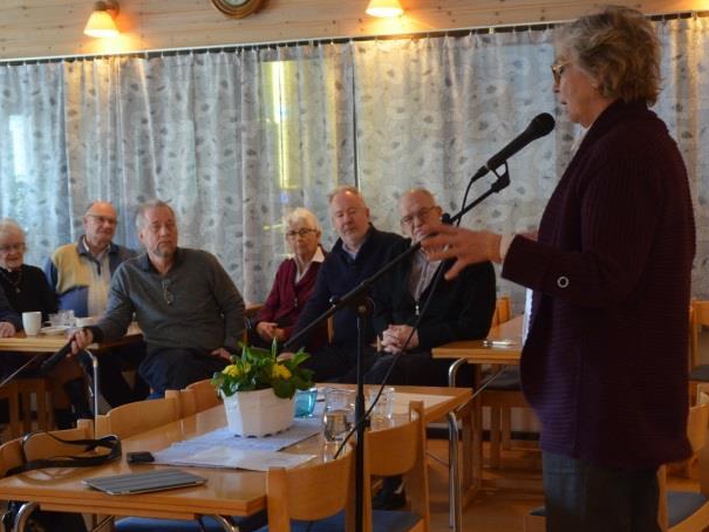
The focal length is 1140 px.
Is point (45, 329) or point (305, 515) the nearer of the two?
point (305, 515)

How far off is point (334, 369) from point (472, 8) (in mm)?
2045

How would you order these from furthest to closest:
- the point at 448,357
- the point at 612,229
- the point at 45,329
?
the point at 45,329 → the point at 448,357 → the point at 612,229

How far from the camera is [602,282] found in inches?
81.7

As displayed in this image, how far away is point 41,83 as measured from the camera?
680 centimetres

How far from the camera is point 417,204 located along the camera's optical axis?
510 cm

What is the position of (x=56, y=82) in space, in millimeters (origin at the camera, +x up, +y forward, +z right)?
(1085, 6762, -1761)

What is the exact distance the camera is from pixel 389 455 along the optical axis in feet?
8.75

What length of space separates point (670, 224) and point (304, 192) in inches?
167

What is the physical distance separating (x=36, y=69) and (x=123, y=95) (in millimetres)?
604

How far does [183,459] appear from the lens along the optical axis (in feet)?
8.63

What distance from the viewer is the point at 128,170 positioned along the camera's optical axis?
664 centimetres

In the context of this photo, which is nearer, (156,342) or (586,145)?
(586,145)

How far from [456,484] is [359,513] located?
129 centimetres

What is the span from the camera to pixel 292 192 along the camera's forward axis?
250 inches

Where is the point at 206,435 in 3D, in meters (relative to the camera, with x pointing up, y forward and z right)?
(-0.44, 2.96, -0.38)

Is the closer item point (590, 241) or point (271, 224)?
point (590, 241)

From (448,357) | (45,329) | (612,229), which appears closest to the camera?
(612,229)

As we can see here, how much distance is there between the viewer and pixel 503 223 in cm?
594

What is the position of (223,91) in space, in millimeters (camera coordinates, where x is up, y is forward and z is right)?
(983, 6447, -741)

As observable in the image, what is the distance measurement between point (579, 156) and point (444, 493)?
2986mm

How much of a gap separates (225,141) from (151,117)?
48 cm

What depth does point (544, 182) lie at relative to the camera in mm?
5844
